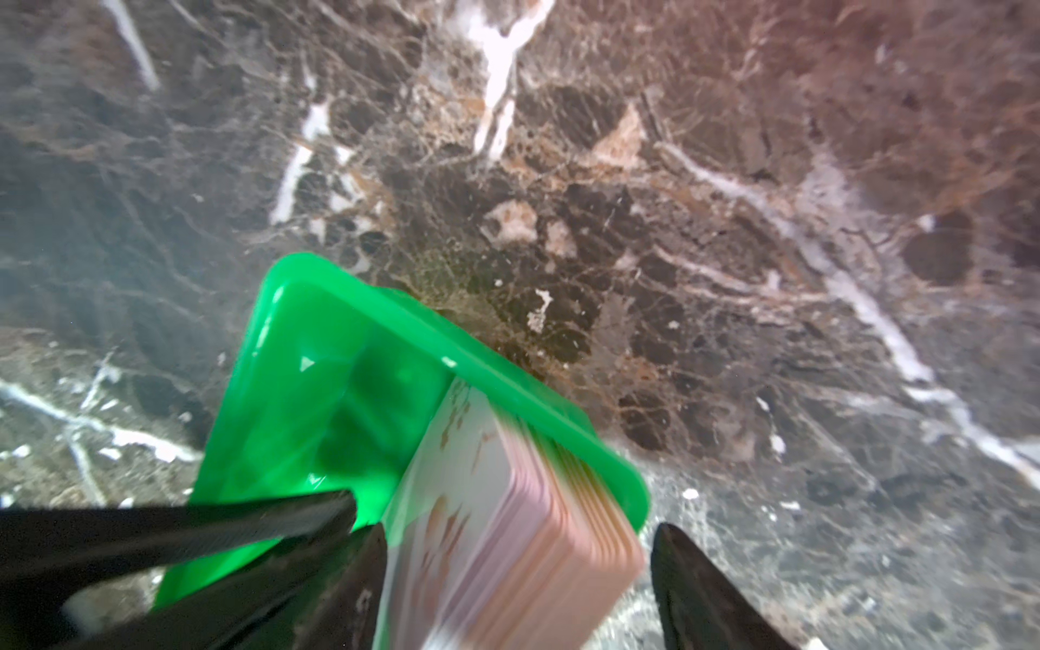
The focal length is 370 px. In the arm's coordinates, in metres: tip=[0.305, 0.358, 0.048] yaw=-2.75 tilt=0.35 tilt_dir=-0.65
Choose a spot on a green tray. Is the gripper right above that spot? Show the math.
Green tray: at (348, 380)
Where the gripper would land: (511, 546)
Offset right in the image ≈ -0.062 m
Offset up in the image ≈ 0.031 m
Image right, in the arm's axes = (cos(yaw), sin(yaw)) = (cos(-2.75), sin(-2.75)) = (-0.924, -0.382)
Image up, in the arm's axes = (-sin(yaw), cos(yaw)) = (0.382, -0.924)
Move = offset right · image right + offset up · image up = -0.062 · (-0.924, -0.382) + 0.031 · (0.382, -0.924) = (0.069, -0.005) m
Target = tip + move = (0.305, 0.358) + (0.069, -0.005) = (0.374, 0.353) m
Distance to move = √(0.069² + (-0.005)²) = 0.069 m
Lined up (within 0.02 m)? 0.069 ≥ 0.02, so no
